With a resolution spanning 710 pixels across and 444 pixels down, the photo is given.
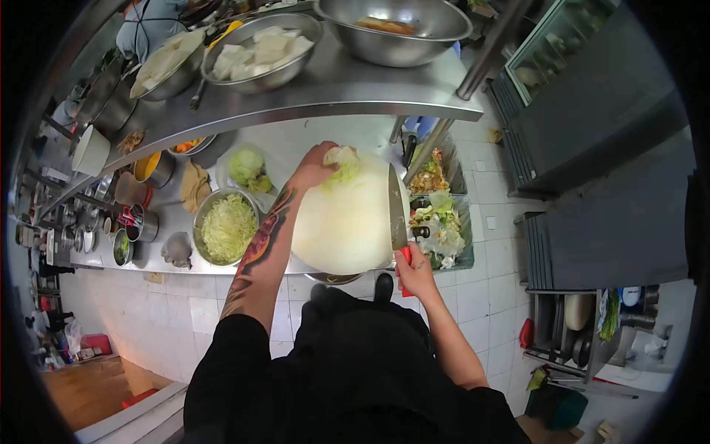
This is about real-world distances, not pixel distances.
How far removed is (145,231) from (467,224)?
1.446 metres

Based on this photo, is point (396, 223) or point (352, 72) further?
point (396, 223)

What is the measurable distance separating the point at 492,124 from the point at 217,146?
2.098 meters

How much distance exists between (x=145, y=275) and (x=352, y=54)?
6.279ft

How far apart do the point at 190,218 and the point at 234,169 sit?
288mm

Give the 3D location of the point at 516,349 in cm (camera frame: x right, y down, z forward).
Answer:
(132.1, 100.5, 133.7)

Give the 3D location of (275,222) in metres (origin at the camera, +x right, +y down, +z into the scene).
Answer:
(-0.162, -0.009, 0.439)

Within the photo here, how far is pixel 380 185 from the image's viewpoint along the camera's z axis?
2.072ft

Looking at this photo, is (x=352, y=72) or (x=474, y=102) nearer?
(x=474, y=102)

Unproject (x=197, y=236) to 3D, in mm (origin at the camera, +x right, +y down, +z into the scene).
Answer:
(-525, 29, 624)

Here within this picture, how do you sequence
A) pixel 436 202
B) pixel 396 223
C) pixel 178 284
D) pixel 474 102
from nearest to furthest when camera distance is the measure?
pixel 474 102 < pixel 396 223 < pixel 436 202 < pixel 178 284

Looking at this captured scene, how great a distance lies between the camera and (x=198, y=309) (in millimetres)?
1306

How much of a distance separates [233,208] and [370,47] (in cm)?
59.5

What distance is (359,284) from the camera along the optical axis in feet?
4.813

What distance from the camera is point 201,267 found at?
0.649m

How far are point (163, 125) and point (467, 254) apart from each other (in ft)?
3.876

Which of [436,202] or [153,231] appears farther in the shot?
[436,202]

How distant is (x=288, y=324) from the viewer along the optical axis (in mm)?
1366

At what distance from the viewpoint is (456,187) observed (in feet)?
3.406

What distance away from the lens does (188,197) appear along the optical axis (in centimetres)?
67.9

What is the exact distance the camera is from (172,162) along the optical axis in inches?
27.50

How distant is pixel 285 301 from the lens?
4.476 feet

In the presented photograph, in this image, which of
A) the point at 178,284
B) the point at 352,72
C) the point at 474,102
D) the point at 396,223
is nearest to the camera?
the point at 474,102
